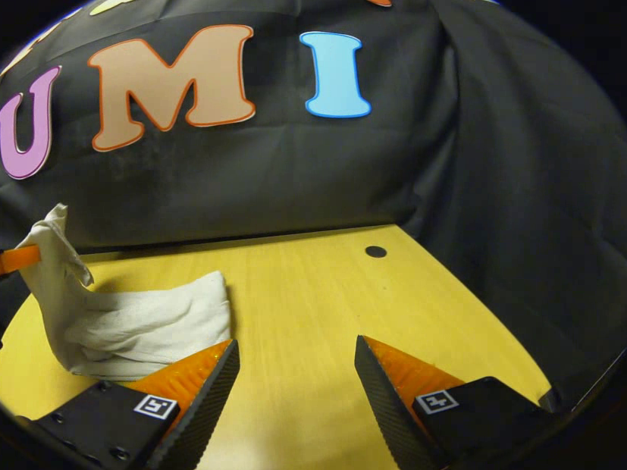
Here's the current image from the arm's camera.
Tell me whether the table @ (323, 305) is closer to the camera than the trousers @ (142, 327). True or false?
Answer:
False.
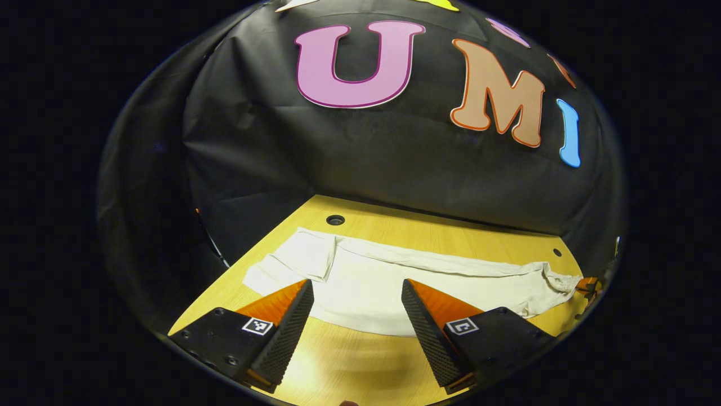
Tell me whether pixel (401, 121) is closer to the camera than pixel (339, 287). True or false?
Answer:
False.
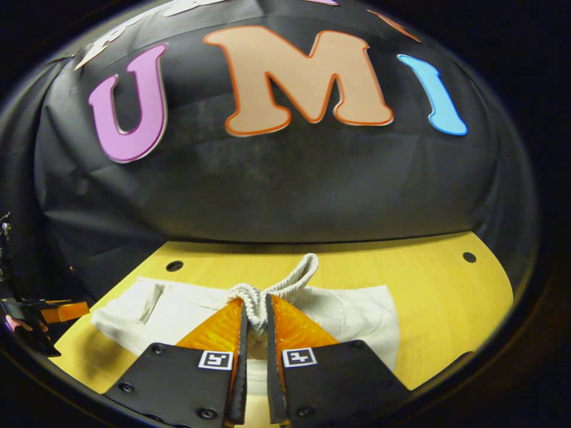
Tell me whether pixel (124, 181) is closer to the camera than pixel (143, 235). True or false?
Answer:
True.
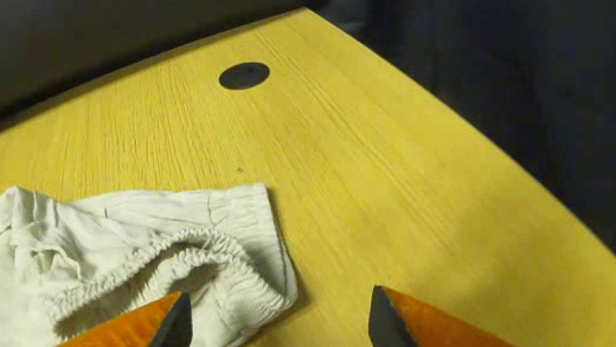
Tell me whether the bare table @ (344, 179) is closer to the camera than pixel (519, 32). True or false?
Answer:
True.
